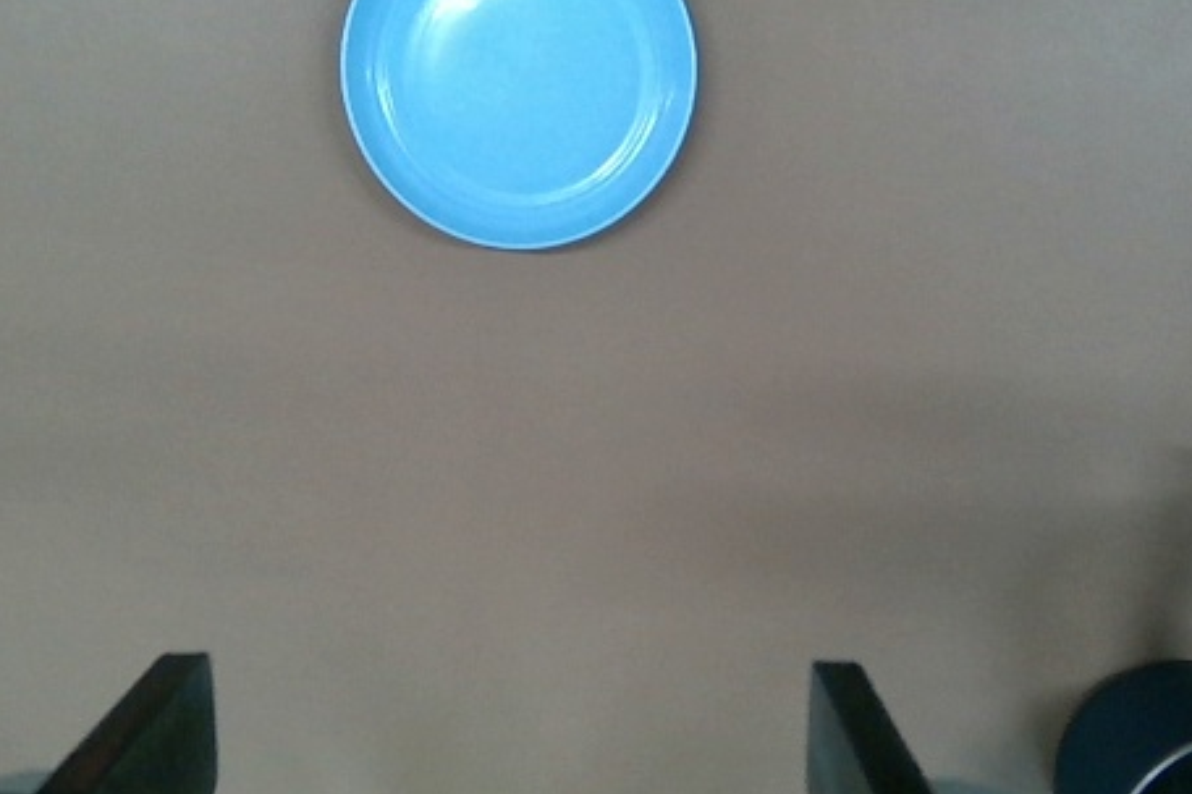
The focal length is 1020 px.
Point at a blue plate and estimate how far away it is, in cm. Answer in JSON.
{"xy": [520, 51], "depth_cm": 57.8}
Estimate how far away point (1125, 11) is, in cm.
58.4
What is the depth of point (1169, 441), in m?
0.64
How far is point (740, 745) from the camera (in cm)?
67.5
